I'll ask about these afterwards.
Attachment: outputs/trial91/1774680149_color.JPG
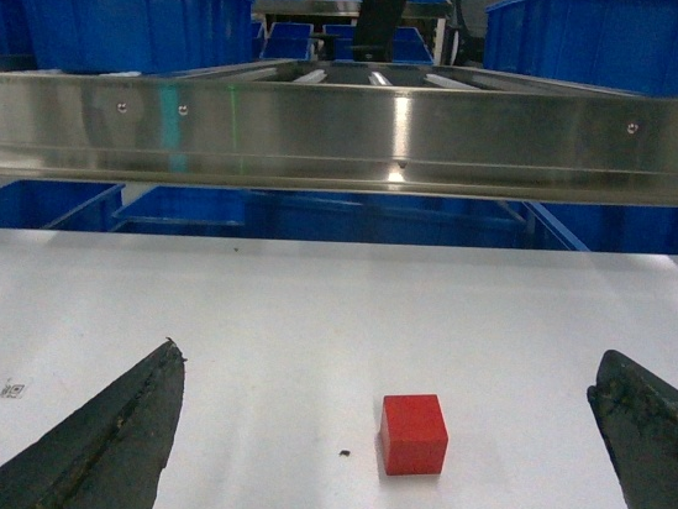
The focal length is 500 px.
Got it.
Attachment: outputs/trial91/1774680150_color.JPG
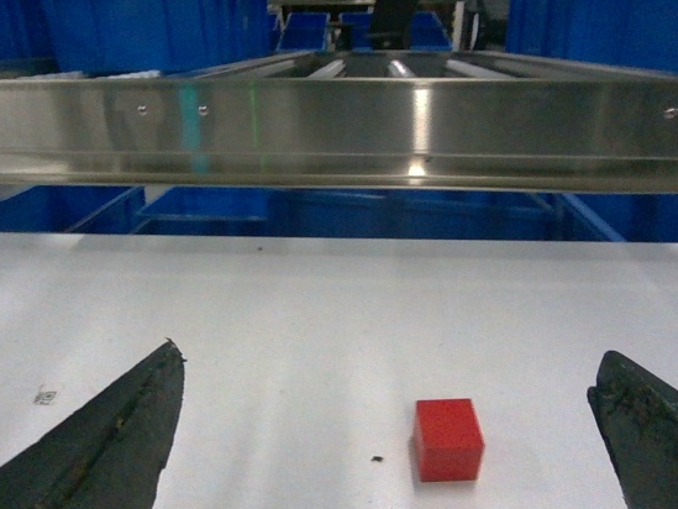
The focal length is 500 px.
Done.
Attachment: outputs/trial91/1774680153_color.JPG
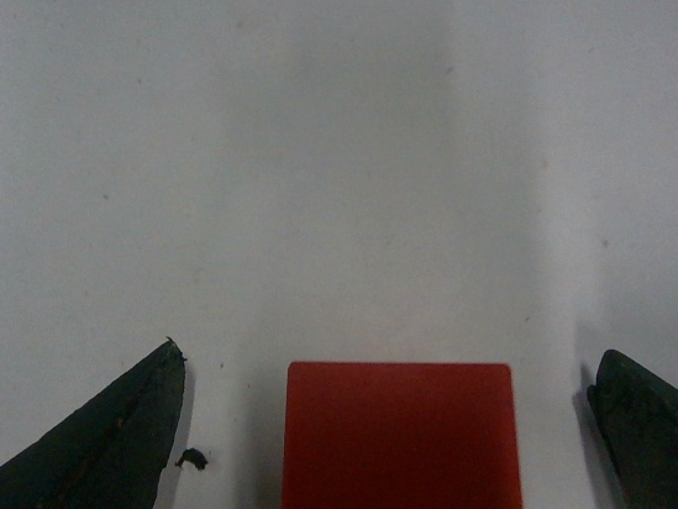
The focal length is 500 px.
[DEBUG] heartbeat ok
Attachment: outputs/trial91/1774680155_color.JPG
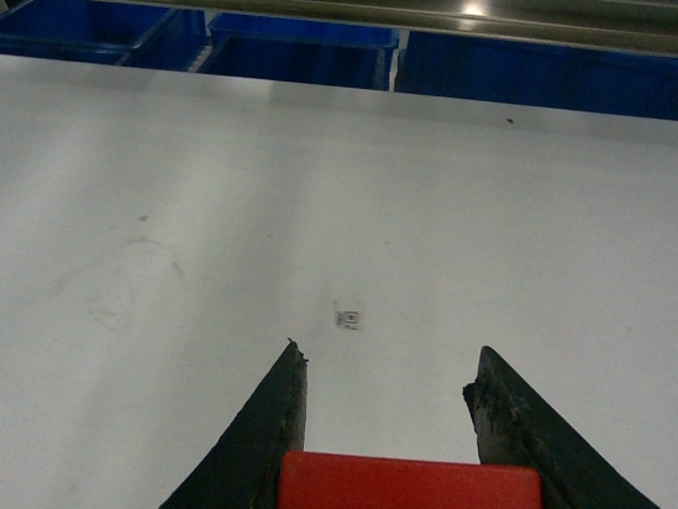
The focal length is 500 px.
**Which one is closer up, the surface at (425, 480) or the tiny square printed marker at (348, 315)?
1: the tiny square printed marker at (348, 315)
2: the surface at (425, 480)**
2

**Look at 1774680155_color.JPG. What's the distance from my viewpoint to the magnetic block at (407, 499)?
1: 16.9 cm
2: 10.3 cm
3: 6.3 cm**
3

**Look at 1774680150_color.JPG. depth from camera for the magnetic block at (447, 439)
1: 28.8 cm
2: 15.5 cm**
1

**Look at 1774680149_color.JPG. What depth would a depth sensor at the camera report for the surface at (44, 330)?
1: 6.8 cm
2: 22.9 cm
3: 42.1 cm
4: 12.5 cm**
3

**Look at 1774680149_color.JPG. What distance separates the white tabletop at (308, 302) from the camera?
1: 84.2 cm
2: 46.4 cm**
2

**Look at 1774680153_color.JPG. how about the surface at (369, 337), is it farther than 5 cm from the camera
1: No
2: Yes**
2

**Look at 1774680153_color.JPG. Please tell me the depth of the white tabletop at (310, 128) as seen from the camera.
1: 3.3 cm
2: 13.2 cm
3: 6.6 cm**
2

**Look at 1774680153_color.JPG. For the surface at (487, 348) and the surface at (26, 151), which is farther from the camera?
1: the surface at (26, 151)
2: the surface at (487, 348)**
1

